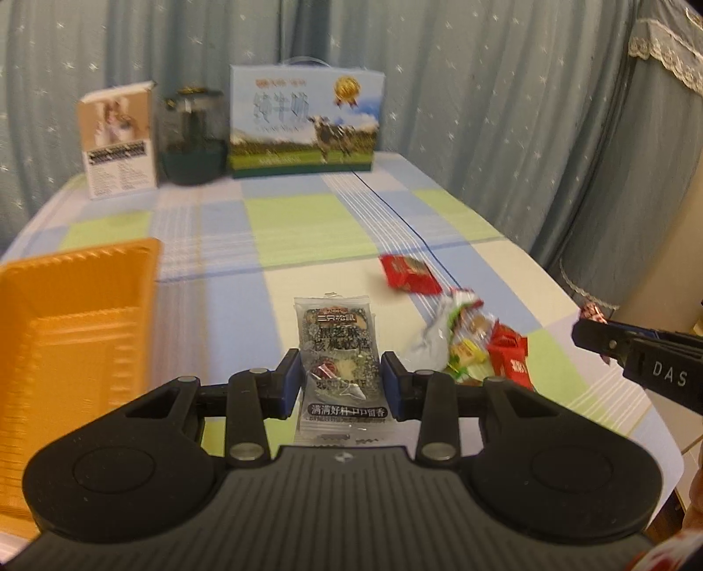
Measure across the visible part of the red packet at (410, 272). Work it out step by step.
Real size ≈ 3.7 cm
Opposite edges: (408, 291), (413, 258)
Apparent size = √((413 − 408)² + (291 − 258)²) = 33 px
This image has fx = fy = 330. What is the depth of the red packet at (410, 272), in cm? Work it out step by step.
Distance = focal length × real size / apparent size = 330 × 3.7 / 33 = 37.0 cm
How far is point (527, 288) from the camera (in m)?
0.398
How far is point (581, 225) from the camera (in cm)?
109.7
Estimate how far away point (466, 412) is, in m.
0.093
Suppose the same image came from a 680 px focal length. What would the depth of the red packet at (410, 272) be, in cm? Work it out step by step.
Distance = focal length × real size / apparent size = 680 × 3.7 / 33 = 76.2 cm
